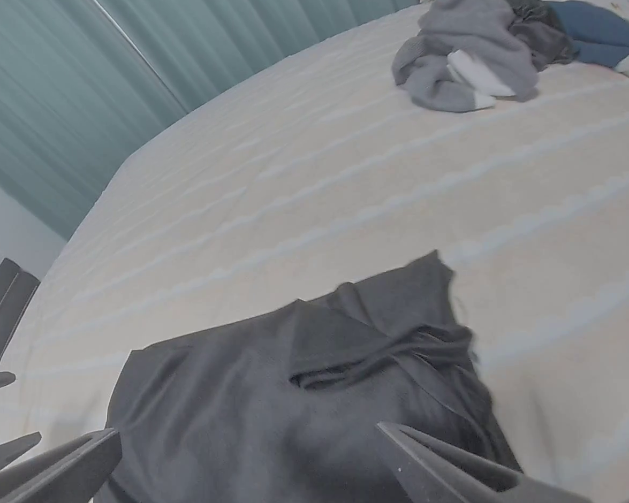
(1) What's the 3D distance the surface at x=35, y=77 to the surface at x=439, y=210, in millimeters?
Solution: About 2059 millimeters.
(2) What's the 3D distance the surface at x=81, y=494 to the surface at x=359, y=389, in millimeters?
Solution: About 140 millimeters.
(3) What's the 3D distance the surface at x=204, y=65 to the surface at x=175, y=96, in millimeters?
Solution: About 236 millimeters.
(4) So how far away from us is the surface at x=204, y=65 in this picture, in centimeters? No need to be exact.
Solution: About 123 centimeters.
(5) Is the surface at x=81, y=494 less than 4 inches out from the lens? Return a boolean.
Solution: True
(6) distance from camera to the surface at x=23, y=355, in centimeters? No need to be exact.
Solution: About 37 centimeters.
